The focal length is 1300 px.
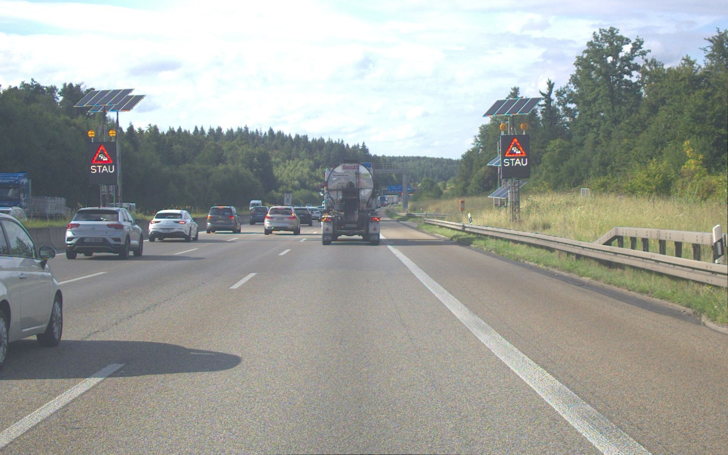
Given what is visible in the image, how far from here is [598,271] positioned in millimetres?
29443

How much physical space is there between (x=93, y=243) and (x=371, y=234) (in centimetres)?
1937

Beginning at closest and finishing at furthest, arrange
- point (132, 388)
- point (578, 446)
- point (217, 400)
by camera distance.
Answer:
1. point (578, 446)
2. point (217, 400)
3. point (132, 388)

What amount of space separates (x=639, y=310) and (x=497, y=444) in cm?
1195

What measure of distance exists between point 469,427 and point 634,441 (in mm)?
1194

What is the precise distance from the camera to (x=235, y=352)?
47.4 ft

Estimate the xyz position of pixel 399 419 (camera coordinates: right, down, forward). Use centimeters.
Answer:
(28, 146, 971)

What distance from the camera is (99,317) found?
1897cm

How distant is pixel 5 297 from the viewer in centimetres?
1176

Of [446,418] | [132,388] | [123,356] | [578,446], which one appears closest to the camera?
[578,446]

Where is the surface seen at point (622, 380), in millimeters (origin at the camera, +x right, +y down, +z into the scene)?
(2427, 1453, 12072)

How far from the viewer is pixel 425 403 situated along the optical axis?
10.5 m

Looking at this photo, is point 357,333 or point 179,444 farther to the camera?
point 357,333

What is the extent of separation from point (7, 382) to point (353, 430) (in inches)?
165

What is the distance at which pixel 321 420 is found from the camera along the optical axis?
9.72 m

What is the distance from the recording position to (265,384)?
1160 cm

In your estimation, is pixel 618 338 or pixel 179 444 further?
pixel 618 338

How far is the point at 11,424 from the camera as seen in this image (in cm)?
943

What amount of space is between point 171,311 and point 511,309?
5.37 meters

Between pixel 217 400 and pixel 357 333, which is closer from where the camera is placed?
pixel 217 400

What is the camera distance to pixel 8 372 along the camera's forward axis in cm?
1261

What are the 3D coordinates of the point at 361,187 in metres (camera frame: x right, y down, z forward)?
(-0.01, -1.46, 54.45)

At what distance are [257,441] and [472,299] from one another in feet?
47.6
